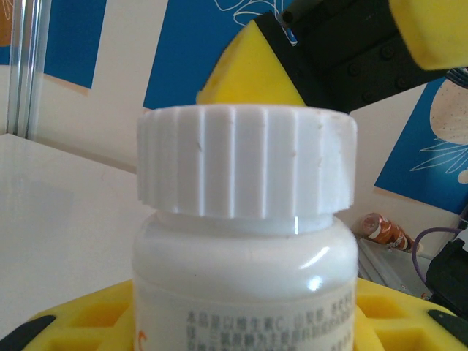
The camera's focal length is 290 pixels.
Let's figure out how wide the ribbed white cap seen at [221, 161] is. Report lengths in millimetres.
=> Maybe 21 millimetres.
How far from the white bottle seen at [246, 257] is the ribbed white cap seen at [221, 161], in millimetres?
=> It comes to 18 millimetres.
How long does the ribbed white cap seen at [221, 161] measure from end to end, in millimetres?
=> My estimate is 49 millimetres.
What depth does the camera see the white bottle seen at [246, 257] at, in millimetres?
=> Looks like 53 millimetres.
